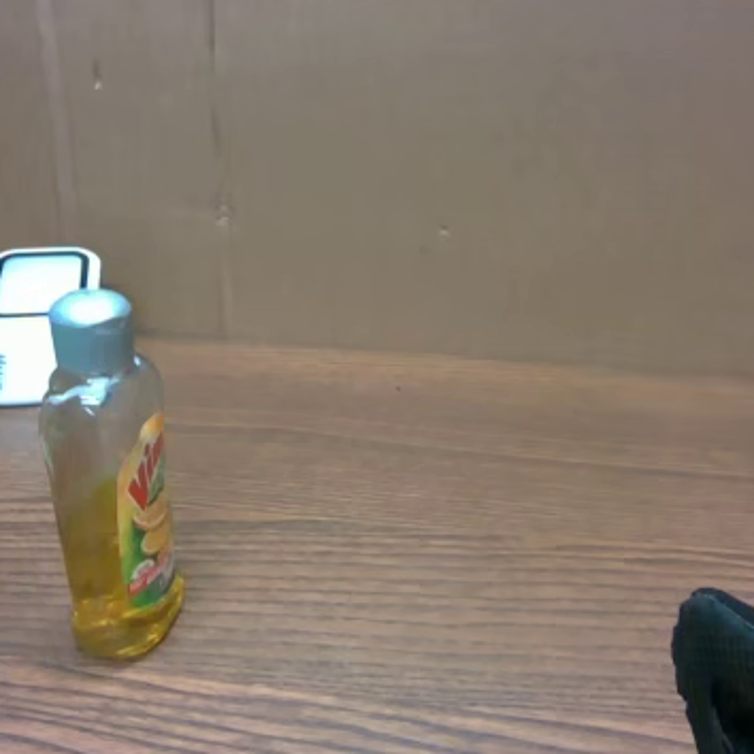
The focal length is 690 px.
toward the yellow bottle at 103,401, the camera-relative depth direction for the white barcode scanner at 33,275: closer
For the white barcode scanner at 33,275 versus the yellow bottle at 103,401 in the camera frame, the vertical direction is up.
